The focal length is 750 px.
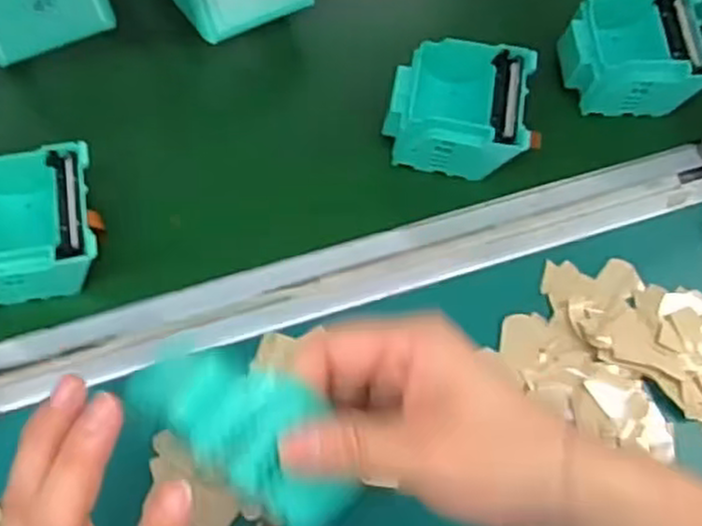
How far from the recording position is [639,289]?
42.8 centimetres

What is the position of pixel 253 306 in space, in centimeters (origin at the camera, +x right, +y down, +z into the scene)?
(-5.4, 2.4, 41.0)

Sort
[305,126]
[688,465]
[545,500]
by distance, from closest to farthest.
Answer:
[545,500] < [688,465] < [305,126]

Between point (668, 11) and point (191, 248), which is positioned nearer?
point (191, 248)

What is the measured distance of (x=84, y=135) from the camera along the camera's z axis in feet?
1.51

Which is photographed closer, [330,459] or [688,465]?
[330,459]

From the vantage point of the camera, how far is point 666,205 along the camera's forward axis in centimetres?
45.7

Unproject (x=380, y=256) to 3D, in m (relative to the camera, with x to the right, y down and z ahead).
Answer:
(0.017, -0.004, 0.431)

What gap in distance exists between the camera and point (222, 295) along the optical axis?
411 millimetres

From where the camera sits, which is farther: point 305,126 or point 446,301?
point 305,126

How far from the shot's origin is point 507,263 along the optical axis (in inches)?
17.05

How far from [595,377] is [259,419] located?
0.23 meters

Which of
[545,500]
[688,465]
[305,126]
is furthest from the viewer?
[305,126]

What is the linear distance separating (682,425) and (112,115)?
374 millimetres

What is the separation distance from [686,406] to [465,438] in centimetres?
21.4

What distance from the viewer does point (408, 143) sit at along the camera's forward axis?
1.463 feet

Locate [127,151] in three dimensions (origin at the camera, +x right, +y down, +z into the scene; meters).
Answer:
(-0.136, -0.068, 0.453)

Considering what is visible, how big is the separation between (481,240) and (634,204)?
0.10 m

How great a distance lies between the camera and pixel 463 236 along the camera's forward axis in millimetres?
437

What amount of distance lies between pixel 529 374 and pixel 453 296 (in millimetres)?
59

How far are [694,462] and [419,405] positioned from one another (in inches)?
8.40

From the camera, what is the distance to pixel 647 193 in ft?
1.51

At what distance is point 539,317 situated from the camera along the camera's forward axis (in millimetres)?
418
